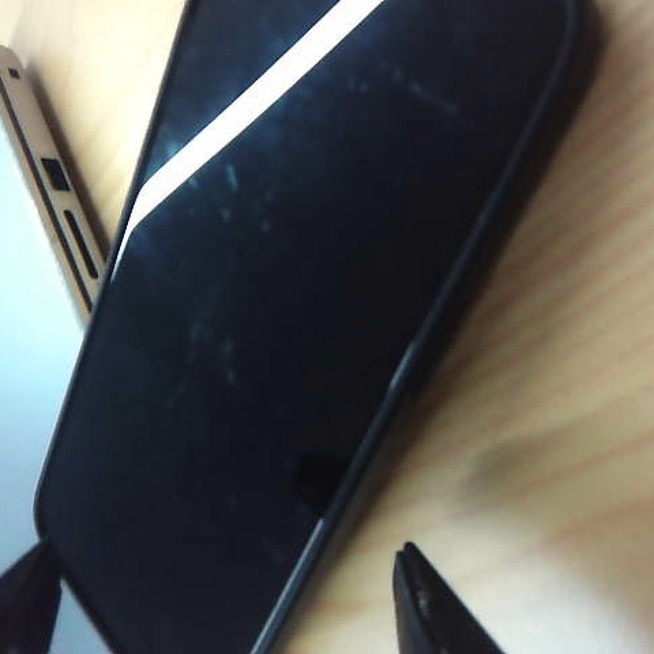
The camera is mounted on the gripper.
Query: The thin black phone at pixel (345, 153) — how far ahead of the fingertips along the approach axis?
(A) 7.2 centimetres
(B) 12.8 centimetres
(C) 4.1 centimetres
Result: C
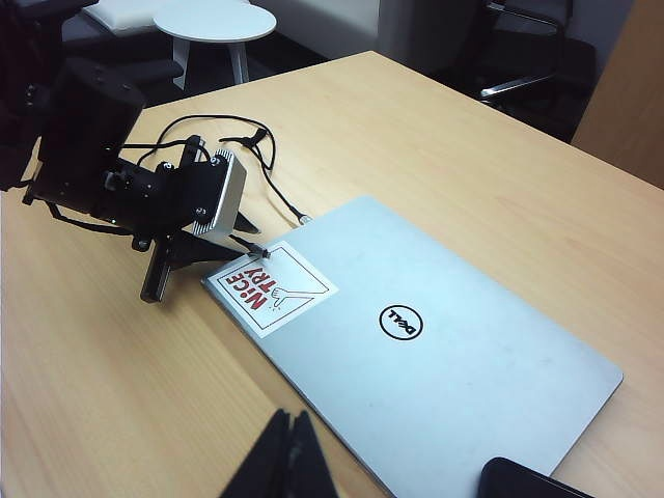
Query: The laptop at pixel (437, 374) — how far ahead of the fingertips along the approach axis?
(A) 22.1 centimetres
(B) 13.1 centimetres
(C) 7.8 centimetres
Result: A
